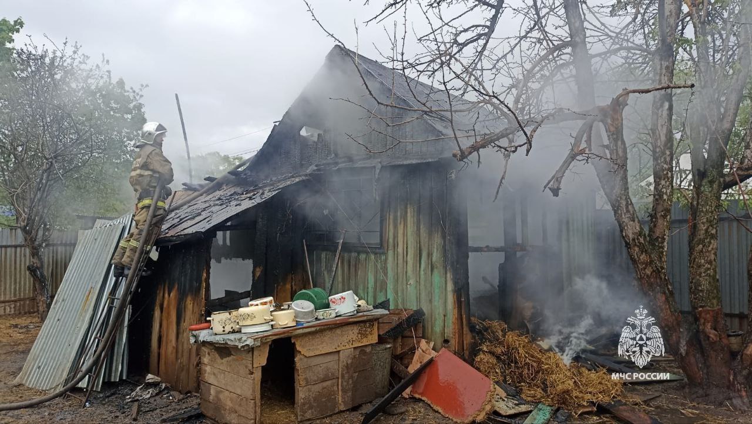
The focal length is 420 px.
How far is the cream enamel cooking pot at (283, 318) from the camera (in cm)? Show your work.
Edges: (272, 319), (295, 319)
Actual size ≈ 27.9 cm
Apparent size = 295 - 272 = 23 px
Distance from the camera = focal length · actual size / apparent size = 420 · 27.9 / 23 = 509.5 cm
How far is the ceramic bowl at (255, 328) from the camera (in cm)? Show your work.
Edges: (240, 330), (272, 326)
Actual size ≈ 38.1 cm
Apparent size = √((272 - 240)² + (330 - 326)²) = 32 px
Distance from the camera = focal length · actual size / apparent size = 420 · 38.1 / 32 = 500.1 cm
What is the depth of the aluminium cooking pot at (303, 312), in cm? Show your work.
Edges: (291, 308), (315, 308)
Actual size ≈ 30.1 cm
Apparent size = 315 - 291 = 24 px
Distance from the camera = focal length · actual size / apparent size = 420 · 30.1 / 24 = 526.8 cm
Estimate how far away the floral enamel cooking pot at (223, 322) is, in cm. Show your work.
Edges: (207, 318), (237, 319)
Actual size ≈ 36.3 cm
Apparent size = √((237 - 207)² + (319 - 318)²) = 30 px
Distance from the camera = focal length · actual size / apparent size = 420 · 36.3 / 30 = 508.2 cm
